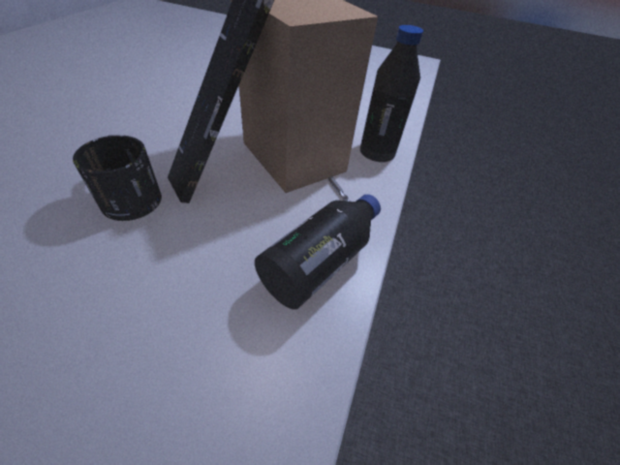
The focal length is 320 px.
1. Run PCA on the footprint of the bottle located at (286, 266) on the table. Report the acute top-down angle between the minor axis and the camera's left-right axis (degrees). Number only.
37
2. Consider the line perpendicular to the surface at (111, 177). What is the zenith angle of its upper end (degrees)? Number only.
89
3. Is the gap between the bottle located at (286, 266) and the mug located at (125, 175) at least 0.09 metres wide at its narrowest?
Yes.
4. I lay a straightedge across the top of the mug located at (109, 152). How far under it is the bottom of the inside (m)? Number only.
0.07
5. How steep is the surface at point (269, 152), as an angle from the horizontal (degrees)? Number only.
90
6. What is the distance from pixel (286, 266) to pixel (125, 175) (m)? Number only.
0.21
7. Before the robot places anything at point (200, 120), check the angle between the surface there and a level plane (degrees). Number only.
59
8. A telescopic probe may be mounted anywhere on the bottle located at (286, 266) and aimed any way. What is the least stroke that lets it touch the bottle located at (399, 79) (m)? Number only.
0.13
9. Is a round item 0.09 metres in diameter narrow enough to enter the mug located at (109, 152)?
No.
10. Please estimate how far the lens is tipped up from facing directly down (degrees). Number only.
42
